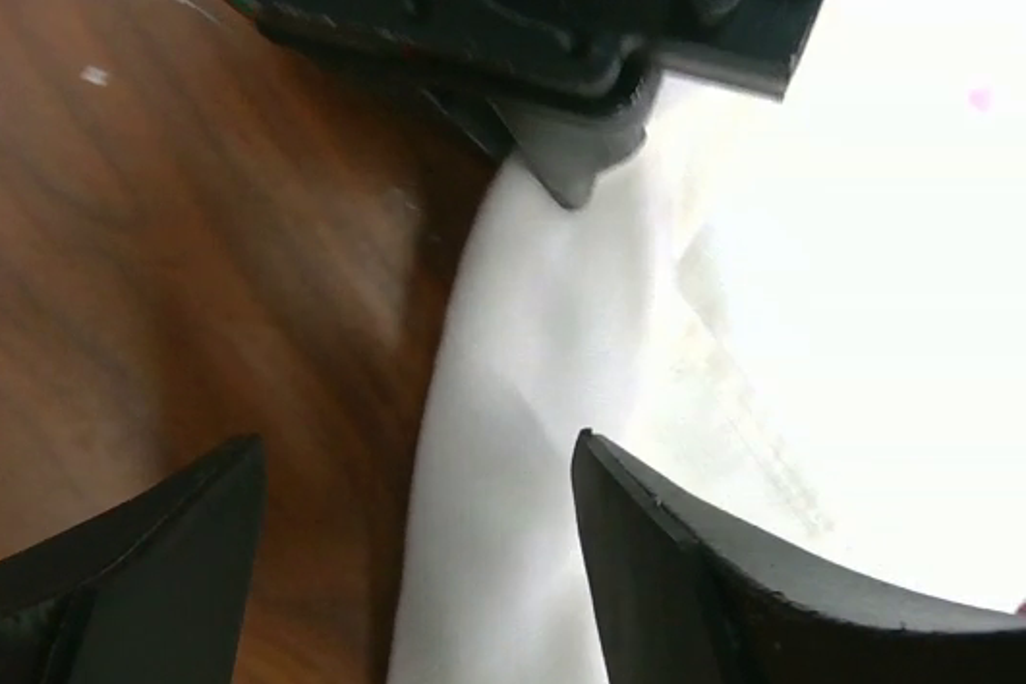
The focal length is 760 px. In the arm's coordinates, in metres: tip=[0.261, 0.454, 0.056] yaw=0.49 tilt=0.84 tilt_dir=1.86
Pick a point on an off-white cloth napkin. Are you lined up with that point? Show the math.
Off-white cloth napkin: pixel (779, 304)
Where the gripper would land if lowered straight down: (381, 422)
Offset right in the image: about 0.111 m
Offset up in the image: about 0.029 m
Image right, in the arm's axes = (cos(yaw), sin(yaw)) = (cos(0.49), sin(0.49)) = (0.882, 0.471)
Image up, in the arm's axes = (-sin(yaw), cos(yaw)) = (-0.471, 0.882)
Move = offset right * image right + offset up * image up = 0.111 * (0.882, 0.471) + 0.029 * (-0.471, 0.882) = (0.084, 0.078) m
Goal = tip + move = (0.261, 0.454) + (0.084, 0.078) = (0.345, 0.532) m
Length of the move = sqrt(0.084^2 + 0.078^2) = 0.115 m
Lined up (within 0.02 m)? 0.115 >= 0.02, so no
